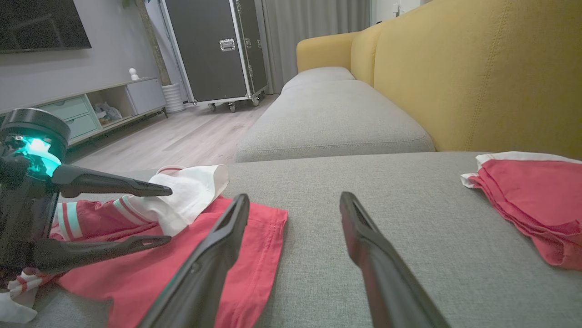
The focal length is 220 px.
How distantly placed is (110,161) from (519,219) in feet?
7.134

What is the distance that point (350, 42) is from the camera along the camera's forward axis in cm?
230.1

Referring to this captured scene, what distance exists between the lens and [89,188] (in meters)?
0.177

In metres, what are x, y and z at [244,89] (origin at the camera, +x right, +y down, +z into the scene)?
(-0.518, -1.014, 2.472)

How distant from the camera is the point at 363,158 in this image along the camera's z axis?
1.324 ft

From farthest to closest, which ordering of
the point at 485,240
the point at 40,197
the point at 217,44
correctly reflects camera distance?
the point at 217,44, the point at 485,240, the point at 40,197

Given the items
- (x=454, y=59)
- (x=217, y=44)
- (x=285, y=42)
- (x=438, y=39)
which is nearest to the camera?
(x=454, y=59)

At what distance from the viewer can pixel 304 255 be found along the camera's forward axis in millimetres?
211

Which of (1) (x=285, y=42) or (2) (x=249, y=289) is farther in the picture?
(1) (x=285, y=42)

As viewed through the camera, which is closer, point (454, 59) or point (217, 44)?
point (454, 59)

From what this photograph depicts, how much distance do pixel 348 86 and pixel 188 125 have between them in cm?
178.7

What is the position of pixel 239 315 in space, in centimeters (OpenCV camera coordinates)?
(-3.5, 9.1, 15.2)

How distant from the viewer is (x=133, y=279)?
0.582 feet

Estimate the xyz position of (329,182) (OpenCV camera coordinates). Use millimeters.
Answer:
(55, 1, 322)

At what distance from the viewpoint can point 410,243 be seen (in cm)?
21.1

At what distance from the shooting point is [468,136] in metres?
0.496

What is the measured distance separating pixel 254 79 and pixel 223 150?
1.468 metres

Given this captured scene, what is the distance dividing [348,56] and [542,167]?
2.512m

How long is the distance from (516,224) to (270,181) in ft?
0.948

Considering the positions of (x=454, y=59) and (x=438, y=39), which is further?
(x=438, y=39)

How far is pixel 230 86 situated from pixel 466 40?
2387mm

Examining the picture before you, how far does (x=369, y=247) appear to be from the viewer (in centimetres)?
7.7

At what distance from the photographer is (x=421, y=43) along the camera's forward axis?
0.682 m
